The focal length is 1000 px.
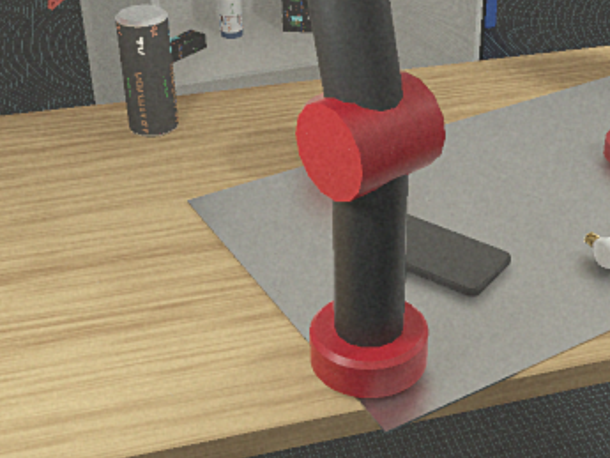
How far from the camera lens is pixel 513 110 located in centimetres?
111.3

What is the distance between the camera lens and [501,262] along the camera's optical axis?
33.75 inches

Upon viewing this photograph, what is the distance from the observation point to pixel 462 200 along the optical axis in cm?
95.7

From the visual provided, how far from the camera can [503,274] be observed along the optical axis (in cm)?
85.6

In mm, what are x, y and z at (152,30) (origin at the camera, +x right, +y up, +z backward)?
(-154, 201, -1016)

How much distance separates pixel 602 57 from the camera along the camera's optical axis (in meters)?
1.235

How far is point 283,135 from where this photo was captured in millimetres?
1082

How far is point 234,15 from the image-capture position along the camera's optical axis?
7.346 feet

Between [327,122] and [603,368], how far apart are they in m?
0.315

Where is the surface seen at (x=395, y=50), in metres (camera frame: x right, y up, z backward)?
(0.058, 0.114, -0.630)

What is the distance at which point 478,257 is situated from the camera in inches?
34.05

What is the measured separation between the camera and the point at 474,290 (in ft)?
2.716

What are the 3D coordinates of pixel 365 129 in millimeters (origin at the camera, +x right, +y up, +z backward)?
(38, 62, -620)
